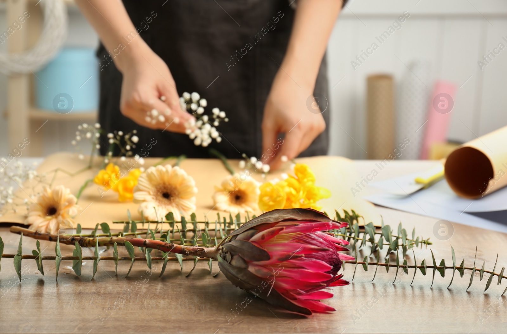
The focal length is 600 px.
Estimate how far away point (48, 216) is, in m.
0.772
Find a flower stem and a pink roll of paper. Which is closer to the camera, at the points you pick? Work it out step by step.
Flower stem: pixel (119, 242), depth ≈ 68.0 cm
Pink roll of paper: pixel (438, 115), depth ≈ 189.1 cm
Depths: 68.0 < 189.1
Closer to the camera: flower stem
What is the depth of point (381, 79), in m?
1.846
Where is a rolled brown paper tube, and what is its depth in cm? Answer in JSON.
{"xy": [380, 116], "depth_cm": 186.6}
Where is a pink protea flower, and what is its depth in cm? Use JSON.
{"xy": [286, 258], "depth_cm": 62.8}
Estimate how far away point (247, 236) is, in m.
0.639
